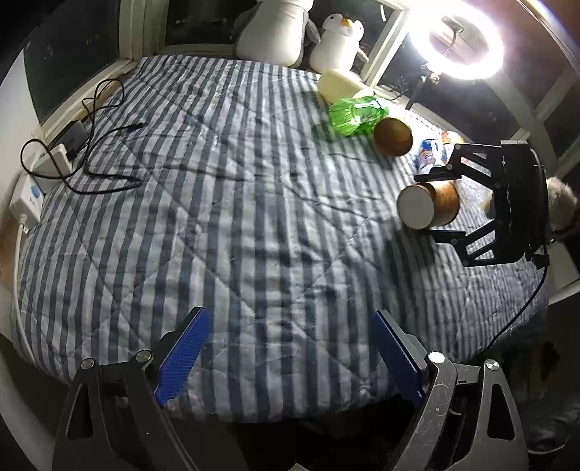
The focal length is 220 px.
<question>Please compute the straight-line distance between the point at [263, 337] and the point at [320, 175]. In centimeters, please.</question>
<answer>20.3</answer>
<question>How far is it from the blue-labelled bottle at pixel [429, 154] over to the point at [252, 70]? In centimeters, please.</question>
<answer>41.4</answer>
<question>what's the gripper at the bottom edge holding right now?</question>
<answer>nothing, it's empty</answer>
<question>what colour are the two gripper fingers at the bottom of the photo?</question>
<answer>black with blue inner pads</answer>
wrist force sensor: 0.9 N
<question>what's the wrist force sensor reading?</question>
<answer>the wrist force sensor reads 0.9 N.</answer>
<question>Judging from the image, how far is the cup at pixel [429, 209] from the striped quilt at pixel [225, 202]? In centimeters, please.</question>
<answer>22.5</answer>
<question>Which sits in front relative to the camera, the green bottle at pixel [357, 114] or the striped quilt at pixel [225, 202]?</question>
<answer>striped quilt</answer>
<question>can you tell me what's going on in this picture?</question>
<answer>a robot's wrist camera looks down at a striped quilted surface with cups and bottles near the far right, another black gripper beside a cup, and penguin toys and a bright ring light at the back.</answer>
